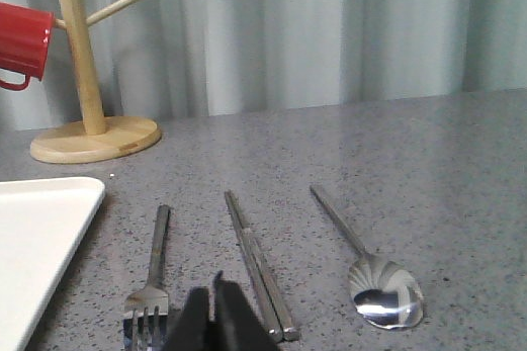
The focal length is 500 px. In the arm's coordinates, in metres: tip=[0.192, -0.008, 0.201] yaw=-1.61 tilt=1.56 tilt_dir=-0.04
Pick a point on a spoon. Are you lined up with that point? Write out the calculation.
Spoon: pixel (385, 292)
Going straight down, the gripper lands: below the picture
Offset right in the picture ≈ 0.082 m
Offset up in the picture ≈ 0.129 m
Picture right, in the arm's axes = (cos(yaw), sin(yaw)) = (cos(-1.61), sin(-1.61)) = (-0.039, -0.999)
Picture up, in the arm's axes = (-sin(yaw), cos(yaw)) = (0.999, -0.039)
Move = offset right * picture right + offset up * picture up = 0.082 * (-0.039, -0.999) + 0.129 * (0.999, -0.039) = (0.126, -0.087) m
Goal = tip + move = (0.192, -0.008) + (0.126, -0.087) = (0.318, -0.095) m
Distance to move = sqrt(0.126^2 + (-0.087)^2) = 0.153 m
Lined up (within 0.02 m)? 0.153 >= 0.02, so no
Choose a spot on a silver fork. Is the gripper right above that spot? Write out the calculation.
Silver fork: pixel (147, 303)
Going straight down, the gripper lands: below the picture
Offset right in the picture ≈ -0.044 m
Offset up in the picture ≈ 0.126 m
Picture right, in the arm's axes = (cos(yaw), sin(yaw)) = (cos(-1.61), sin(-1.61)) = (-0.039, -0.999)
Picture up, in the arm's axes = (-sin(yaw), cos(yaw)) = (0.999, -0.039)
Move = offset right * picture right + offset up * picture up = -0.044 * (-0.039, -0.999) + 0.126 * (0.999, -0.039) = (0.128, 0.039) m
Goal = tip + move = (0.192, -0.008) + (0.128, 0.039) = (0.320, 0.031) m
Distance to move = sqrt(0.128^2 + 0.039^2) = 0.134 m
Lined up (within 0.02 m)? 0.134 >= 0.02, so no
